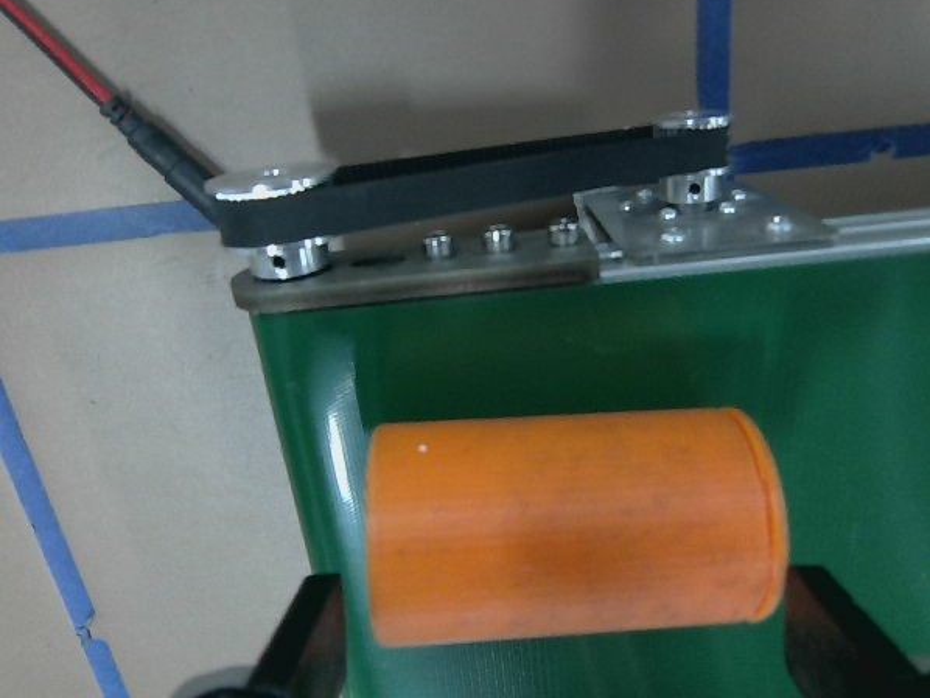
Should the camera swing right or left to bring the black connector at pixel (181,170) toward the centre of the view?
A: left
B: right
A: left
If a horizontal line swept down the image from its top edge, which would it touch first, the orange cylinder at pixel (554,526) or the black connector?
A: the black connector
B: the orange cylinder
A: the black connector
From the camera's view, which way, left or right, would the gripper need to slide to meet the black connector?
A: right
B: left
B: left
